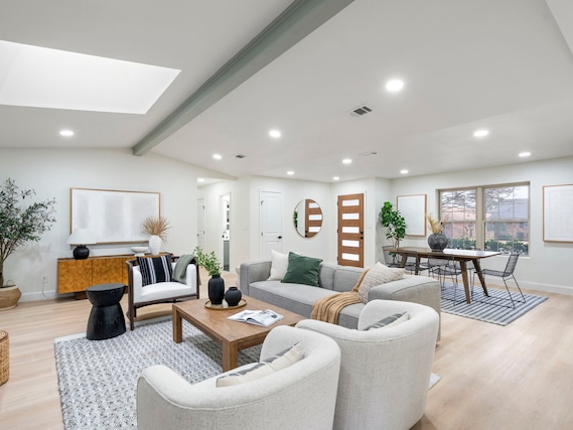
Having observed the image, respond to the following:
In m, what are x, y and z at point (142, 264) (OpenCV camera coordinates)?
(-1.79, 0.61, 3.92)

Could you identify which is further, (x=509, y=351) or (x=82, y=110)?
(x=82, y=110)

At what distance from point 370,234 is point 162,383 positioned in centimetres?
685

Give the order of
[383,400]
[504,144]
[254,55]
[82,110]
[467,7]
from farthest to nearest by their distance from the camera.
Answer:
1. [504,144]
2. [82,110]
3. [254,55]
4. [467,7]
5. [383,400]

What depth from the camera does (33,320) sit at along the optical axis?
391cm

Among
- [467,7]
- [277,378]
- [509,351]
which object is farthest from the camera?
[509,351]

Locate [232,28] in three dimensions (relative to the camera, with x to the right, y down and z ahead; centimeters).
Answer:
(-38, -130, 219)

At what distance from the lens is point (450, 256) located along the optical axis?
4.61 meters

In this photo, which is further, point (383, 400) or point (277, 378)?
point (383, 400)

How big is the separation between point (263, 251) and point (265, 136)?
3.48 meters

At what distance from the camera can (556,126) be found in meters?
3.52

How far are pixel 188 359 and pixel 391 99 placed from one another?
302cm

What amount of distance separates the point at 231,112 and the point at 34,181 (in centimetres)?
354

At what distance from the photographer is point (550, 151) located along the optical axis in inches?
184

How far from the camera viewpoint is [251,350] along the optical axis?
9.49ft

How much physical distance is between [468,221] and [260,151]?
452cm

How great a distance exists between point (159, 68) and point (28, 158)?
3.17 metres

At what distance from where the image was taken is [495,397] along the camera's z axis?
215 centimetres

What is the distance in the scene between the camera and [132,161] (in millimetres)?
5738

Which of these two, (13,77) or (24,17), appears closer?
(24,17)

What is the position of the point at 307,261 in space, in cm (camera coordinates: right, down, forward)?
(27, 58, 393)

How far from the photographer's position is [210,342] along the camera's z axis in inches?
121

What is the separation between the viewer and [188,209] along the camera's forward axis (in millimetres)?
6349
